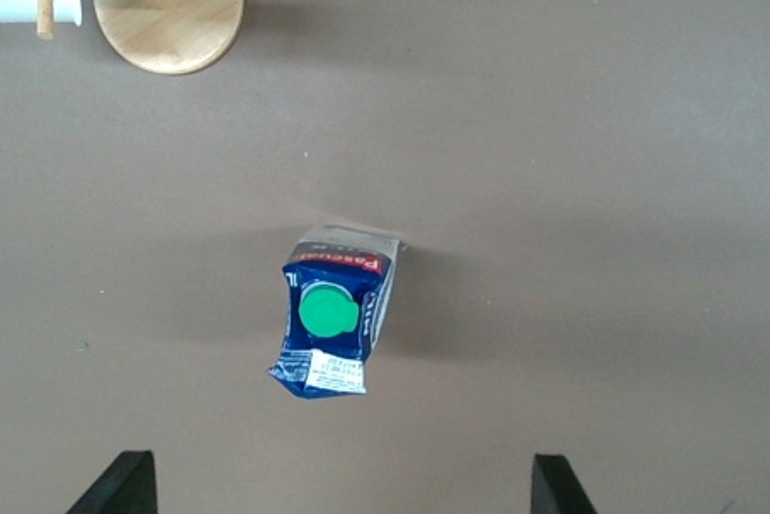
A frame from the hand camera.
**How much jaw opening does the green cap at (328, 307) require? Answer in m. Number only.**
0.036

